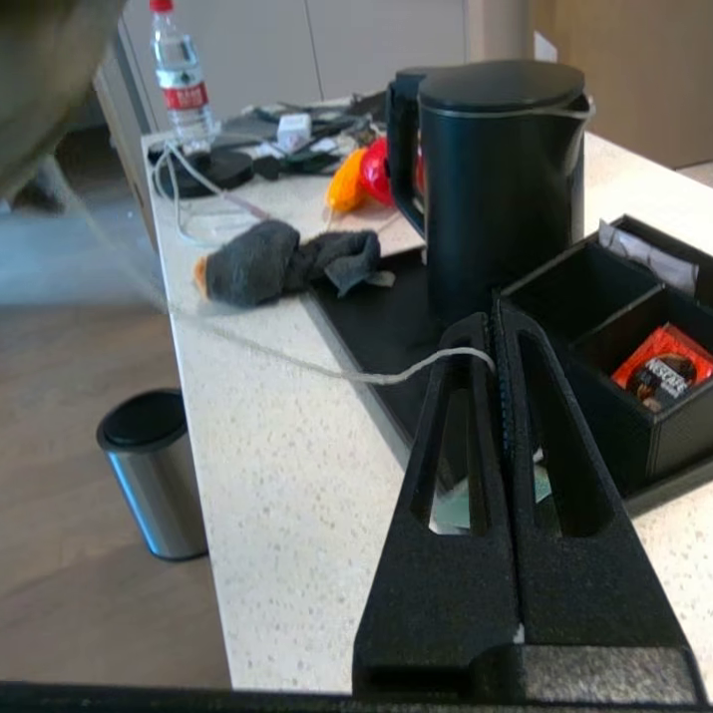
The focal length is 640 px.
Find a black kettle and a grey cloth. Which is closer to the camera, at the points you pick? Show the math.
Black kettle: at (497, 116), depth ≈ 41.4 cm
Grey cloth: at (261, 267), depth ≈ 58.9 cm
Depths: 41.4 < 58.9
Closer to the camera: black kettle
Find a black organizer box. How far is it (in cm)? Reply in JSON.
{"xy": [598, 300], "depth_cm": 47.7}
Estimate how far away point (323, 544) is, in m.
0.376
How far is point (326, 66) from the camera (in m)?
1.979
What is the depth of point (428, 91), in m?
0.450
